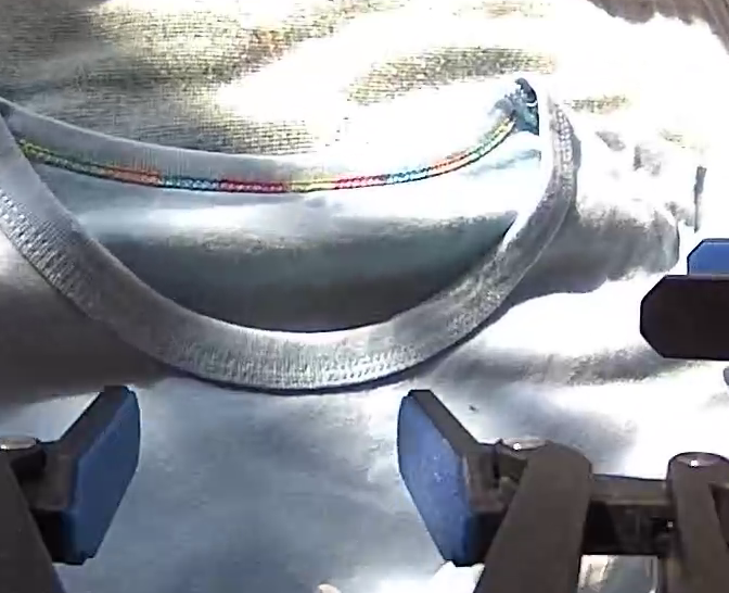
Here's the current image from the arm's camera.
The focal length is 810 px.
* **the light blue T-shirt seen at column 257, row 526 vs the surface at column 689, row 542 depth delta:** 4.2 in
* **distance camera to the surface at column 60, row 370:** 7.0 in
* **camera depth of the surface at column 324, row 216:** 9.0 in
* **the light blue T-shirt seen at column 257, row 526 to the surface at column 702, row 229 dist:** 8.4 in
* **the surface at column 40, row 224 farther than the surface at column 112, row 409 by:** 2.2 in
